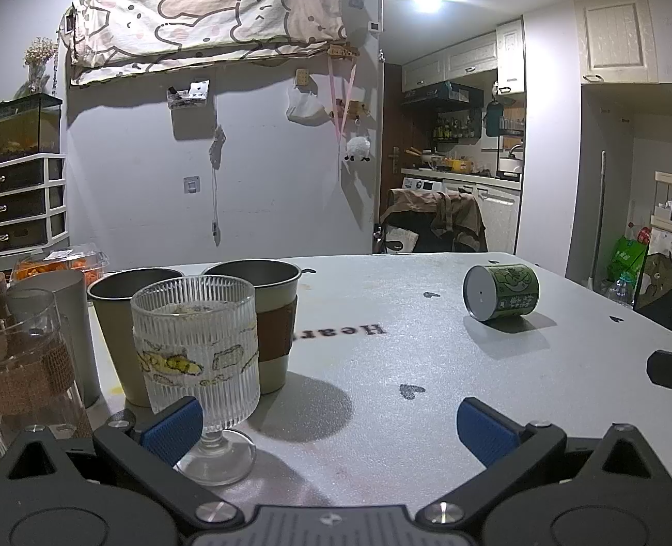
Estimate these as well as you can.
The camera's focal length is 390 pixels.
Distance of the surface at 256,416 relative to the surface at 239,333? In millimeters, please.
130 millimeters.
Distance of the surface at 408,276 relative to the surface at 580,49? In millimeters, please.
1738 millimeters.
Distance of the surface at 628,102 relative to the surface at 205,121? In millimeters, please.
1991 millimeters.
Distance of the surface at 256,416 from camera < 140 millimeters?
Nope.
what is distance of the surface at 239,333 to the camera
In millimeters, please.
199 millimeters.
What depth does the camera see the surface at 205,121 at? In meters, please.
1.196 meters.
